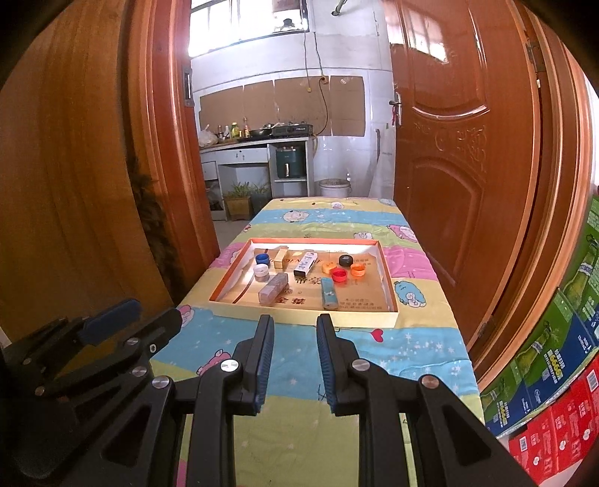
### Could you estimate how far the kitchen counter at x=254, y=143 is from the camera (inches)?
The distance from the camera to the kitchen counter at x=254, y=143 is 67.2 inches.

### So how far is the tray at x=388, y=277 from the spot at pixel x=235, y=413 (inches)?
The real-world distance between the tray at x=388, y=277 and the spot at pixel x=235, y=413 is approximately 14.5 inches.

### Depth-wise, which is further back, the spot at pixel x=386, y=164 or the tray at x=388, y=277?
Of the spot at pixel x=386, y=164 and the tray at x=388, y=277, the one farther from the camera is the spot at pixel x=386, y=164.

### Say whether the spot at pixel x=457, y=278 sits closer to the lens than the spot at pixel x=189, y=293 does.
Nope.

